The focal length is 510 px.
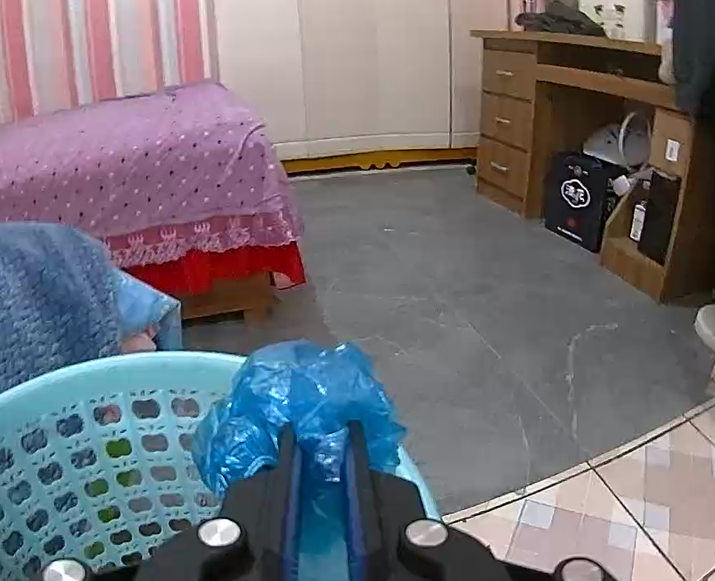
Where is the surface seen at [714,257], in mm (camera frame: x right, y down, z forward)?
(1111, -107, 1287)

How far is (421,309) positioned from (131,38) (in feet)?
7.68

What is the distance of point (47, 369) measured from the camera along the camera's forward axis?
0.34m

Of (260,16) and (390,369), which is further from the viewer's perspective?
(260,16)

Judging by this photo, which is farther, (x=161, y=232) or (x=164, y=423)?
(x=161, y=232)

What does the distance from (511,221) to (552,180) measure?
236 millimetres

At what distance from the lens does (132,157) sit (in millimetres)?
939

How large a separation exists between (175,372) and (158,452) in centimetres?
5.6

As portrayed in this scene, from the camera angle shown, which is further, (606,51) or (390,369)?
(606,51)

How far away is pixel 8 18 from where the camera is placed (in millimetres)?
2080

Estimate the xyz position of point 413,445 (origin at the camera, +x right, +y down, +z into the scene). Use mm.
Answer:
(103, 276, 877)

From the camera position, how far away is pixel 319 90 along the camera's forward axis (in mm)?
2340

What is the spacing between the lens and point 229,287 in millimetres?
1161

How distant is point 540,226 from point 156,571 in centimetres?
196.6

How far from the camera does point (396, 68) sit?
240.4 cm

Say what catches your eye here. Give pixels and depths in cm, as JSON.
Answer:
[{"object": "crumpled blue plastic bag", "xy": [301, 396], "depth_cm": 11.8}]

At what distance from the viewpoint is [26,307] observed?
35.7 cm

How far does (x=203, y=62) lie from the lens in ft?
8.62
